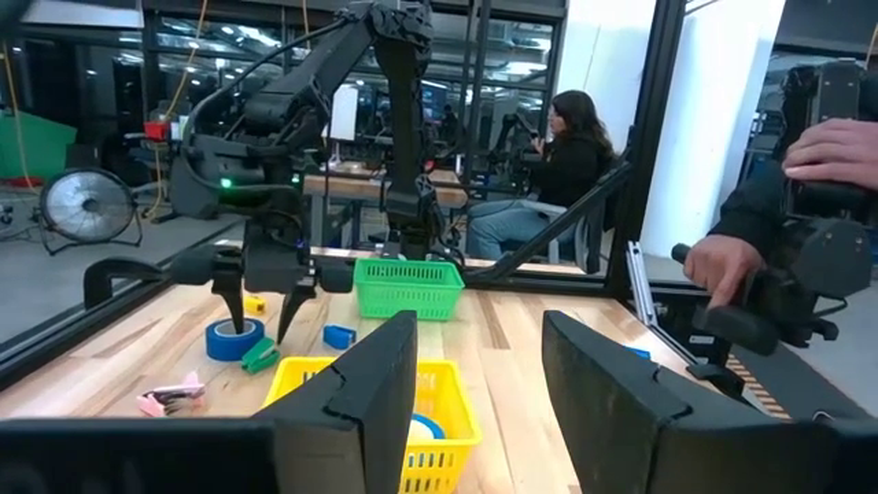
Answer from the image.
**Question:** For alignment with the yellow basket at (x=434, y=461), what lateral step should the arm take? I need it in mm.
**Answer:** Close to 16 mm left.

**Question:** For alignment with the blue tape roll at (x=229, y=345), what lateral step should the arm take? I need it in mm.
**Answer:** Close to 239 mm left.

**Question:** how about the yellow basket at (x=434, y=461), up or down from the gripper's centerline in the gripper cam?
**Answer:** Camera frame says down.

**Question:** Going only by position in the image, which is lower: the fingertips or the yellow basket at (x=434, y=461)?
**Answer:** In the image, the yellow basket at (x=434, y=461) appears lower than the fingertips.

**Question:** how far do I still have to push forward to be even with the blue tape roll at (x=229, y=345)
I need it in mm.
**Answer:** About 314 mm along the axis.

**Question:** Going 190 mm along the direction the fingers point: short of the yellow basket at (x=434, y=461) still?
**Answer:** no

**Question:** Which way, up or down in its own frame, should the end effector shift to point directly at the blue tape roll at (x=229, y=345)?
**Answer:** It's down in the gripper's frame.

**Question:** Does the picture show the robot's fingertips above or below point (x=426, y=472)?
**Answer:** In the picture, the robot's fingertips are above point (x=426, y=472).

